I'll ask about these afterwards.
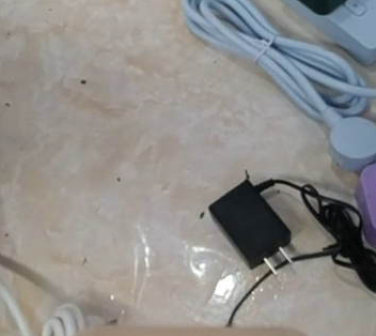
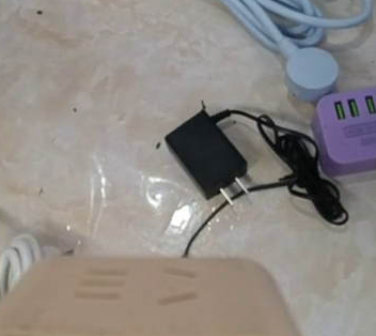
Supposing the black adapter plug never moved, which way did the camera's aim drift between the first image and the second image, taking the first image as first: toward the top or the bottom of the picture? the bottom
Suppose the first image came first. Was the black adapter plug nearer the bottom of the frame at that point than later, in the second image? yes
